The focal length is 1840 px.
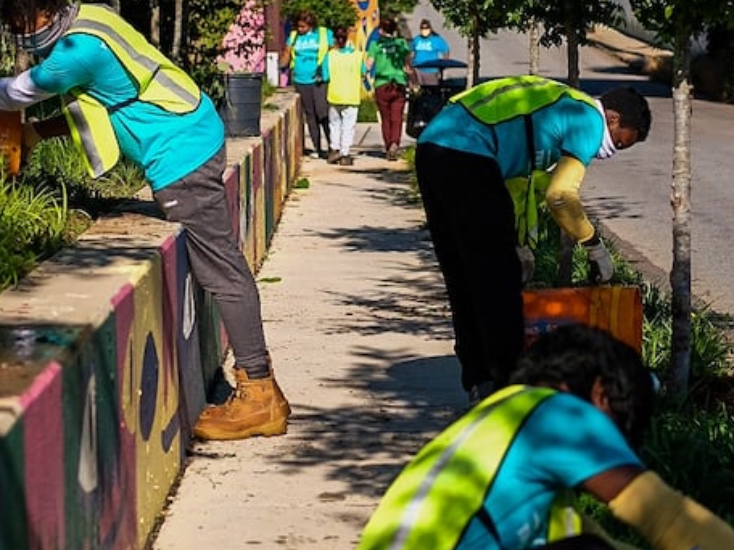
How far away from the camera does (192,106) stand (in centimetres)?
703

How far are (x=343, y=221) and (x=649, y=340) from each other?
7491 mm

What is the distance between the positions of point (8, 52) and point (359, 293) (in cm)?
341

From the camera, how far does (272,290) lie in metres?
11.2

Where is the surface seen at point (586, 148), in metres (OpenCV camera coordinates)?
(0.77, -0.44, 6.49)

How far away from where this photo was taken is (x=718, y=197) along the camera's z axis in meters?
17.8

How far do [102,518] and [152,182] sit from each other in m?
2.51

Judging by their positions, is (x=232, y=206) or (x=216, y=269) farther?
(x=232, y=206)

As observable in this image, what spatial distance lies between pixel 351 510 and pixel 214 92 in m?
9.29

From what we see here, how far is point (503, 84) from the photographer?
22.2 feet

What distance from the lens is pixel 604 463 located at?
3.45 m

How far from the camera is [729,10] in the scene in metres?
6.99

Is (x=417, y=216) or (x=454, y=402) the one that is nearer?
(x=454, y=402)

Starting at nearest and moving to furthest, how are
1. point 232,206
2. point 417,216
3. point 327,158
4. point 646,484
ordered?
point 646,484, point 232,206, point 417,216, point 327,158

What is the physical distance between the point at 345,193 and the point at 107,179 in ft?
28.6

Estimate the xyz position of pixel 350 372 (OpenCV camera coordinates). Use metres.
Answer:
(-0.08, 0.46, 8.64)

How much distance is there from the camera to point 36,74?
6.73 meters

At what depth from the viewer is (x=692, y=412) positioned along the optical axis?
6818mm

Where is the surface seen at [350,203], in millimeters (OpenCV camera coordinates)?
(-154, -652, 16767)

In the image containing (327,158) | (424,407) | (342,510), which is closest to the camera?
(342,510)

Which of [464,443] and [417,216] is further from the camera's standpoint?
[417,216]

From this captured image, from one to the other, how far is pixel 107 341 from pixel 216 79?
11092 millimetres

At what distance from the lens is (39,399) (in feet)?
12.8
